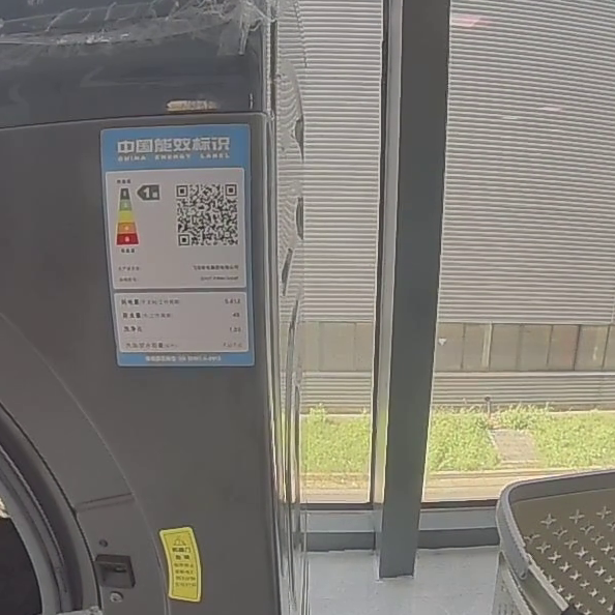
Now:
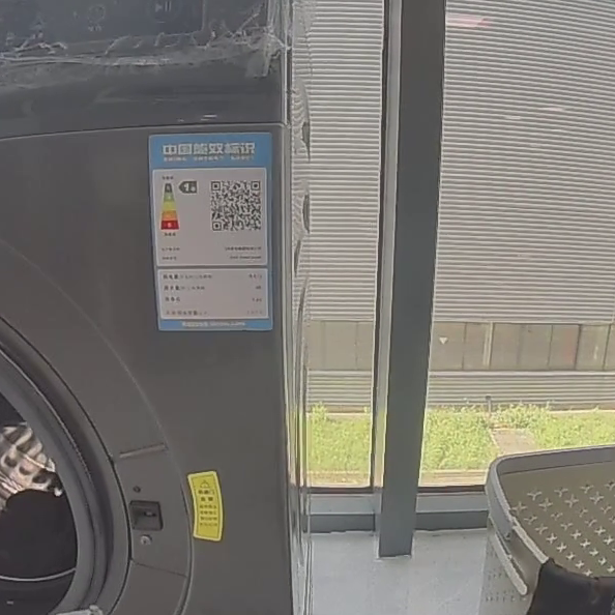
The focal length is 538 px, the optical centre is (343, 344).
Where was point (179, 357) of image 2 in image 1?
[145, 393]
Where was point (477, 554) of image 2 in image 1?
[485, 576]
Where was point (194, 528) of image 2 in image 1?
[169, 588]
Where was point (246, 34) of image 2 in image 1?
[218, 2]
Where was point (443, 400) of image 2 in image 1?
[442, 401]
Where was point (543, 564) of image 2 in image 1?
[563, 611]
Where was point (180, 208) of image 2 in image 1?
[140, 219]
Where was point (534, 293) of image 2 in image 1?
[543, 300]
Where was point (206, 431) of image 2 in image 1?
[179, 476]
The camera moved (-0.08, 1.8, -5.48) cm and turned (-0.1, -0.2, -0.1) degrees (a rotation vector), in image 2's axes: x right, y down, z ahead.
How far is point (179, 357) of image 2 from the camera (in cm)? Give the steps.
Same point in image 1: (145, 393)
Lens distortion: too large to triangulate
Depth by eye ~ 31.2 cm
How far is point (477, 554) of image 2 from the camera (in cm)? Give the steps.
Same point in image 1: (485, 576)
Lens distortion: too large to triangulate
Depth by eye ~ 100.5 cm
